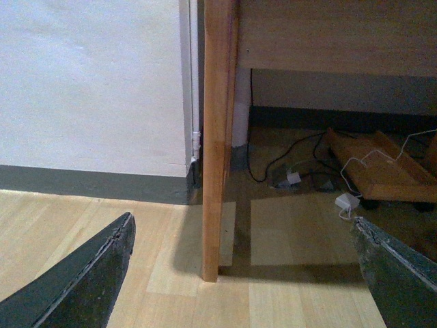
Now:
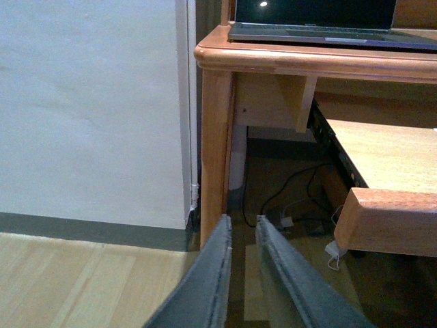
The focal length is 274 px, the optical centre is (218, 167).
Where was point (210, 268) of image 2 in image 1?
on the gripper
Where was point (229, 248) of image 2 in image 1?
on the gripper
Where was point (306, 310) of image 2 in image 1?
on the gripper
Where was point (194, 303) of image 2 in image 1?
on the gripper
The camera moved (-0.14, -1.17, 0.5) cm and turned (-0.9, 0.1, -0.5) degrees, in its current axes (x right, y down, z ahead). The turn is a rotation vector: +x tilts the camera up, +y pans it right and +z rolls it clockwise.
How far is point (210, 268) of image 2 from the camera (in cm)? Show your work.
In image 1: it moves with the camera, so can't triangulate
Depth by eye ~ 7.1 cm
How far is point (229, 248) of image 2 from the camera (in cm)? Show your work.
In image 1: it moves with the camera, so can't triangulate
Depth by eye ~ 7.9 cm
